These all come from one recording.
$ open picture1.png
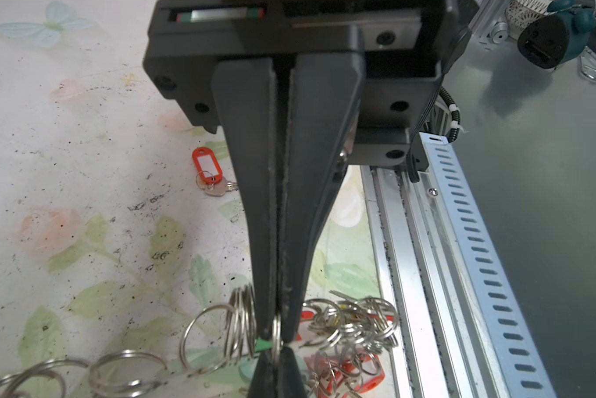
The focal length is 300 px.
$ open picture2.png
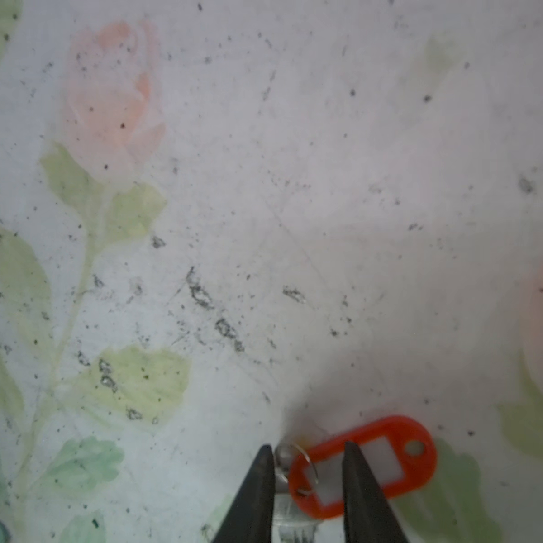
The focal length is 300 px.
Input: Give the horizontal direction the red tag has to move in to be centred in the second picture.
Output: left
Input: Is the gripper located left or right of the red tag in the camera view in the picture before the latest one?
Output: right
